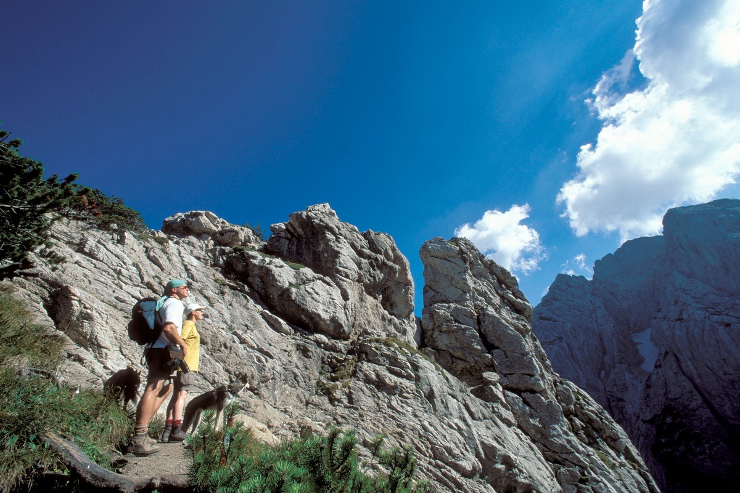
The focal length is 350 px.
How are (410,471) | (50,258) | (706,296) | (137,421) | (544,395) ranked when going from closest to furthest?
1. (410,471)
2. (137,421)
3. (50,258)
4. (544,395)
5. (706,296)

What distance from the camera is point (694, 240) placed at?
253 feet

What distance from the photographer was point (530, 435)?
20.5 meters

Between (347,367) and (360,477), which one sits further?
(347,367)

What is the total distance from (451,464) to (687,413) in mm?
63856

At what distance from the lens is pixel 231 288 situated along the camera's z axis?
50.7 ft

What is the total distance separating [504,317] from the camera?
28.4 m

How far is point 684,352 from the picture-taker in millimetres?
61375

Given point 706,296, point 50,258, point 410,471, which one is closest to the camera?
point 410,471

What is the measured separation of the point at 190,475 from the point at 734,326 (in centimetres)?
8177

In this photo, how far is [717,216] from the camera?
78312 millimetres

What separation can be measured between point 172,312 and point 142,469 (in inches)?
83.3

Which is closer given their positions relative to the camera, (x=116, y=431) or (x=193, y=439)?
(x=193, y=439)

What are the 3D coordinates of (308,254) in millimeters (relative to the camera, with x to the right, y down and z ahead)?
(-3535, 480, 20109)

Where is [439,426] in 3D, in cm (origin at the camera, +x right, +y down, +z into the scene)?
(280, 720, 1398)

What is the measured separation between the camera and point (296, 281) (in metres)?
17.0

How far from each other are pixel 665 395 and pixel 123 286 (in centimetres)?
7738

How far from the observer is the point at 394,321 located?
21625 millimetres

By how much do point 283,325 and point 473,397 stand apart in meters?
10.6

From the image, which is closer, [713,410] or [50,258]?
[50,258]

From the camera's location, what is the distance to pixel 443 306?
26531mm

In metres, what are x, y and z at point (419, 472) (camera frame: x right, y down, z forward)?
(1.64, 7.56, 11.65)

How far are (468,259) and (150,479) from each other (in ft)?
100
